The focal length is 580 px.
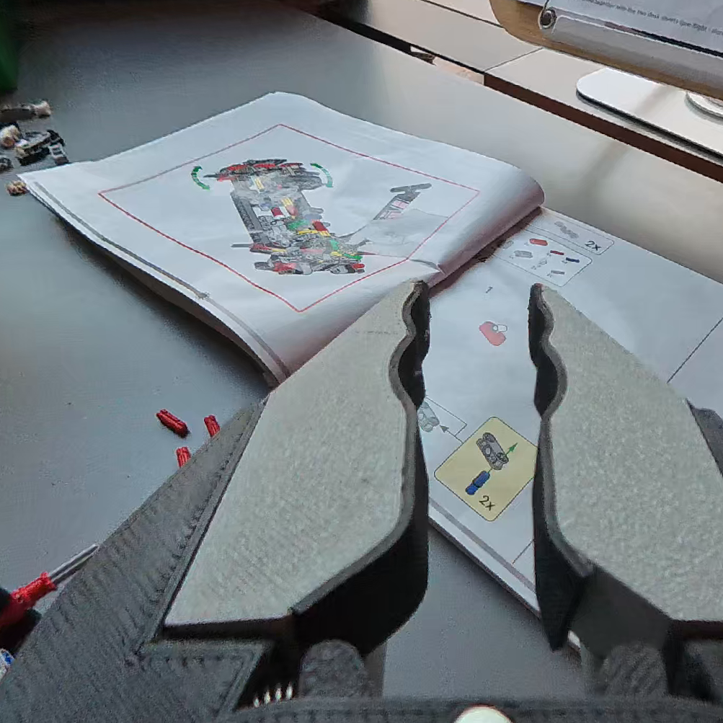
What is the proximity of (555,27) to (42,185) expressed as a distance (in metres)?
0.322

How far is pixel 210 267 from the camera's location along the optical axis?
306 millimetres

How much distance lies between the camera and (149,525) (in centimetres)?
8.2

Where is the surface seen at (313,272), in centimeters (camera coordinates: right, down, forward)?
(-2.0, -4.6, 29.9)

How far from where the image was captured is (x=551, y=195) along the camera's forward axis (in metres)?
0.347

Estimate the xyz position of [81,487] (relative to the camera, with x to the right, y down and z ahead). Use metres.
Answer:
(-0.102, 0.047, 0.254)

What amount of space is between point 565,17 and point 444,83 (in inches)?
5.89

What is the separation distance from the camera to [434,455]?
230 mm

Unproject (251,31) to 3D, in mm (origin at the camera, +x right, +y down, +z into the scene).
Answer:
(-100, -329, 600)

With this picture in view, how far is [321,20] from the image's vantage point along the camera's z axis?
0.605 m

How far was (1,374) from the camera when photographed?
30.5cm

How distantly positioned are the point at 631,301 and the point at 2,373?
298 mm

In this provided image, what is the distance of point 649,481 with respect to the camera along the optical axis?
7.5cm

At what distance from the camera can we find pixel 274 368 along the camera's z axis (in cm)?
25.7

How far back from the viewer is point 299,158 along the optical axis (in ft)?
1.298
